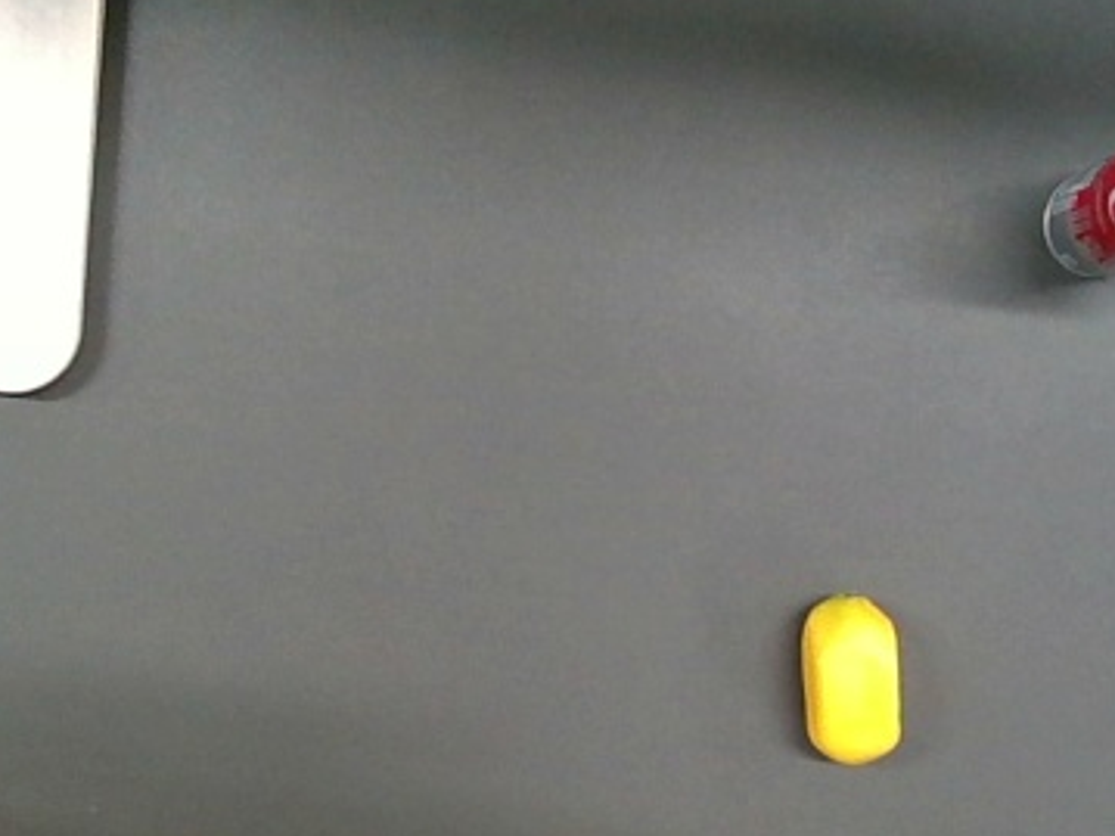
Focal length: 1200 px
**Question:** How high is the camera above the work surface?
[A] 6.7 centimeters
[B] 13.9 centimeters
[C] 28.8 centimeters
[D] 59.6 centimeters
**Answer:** D

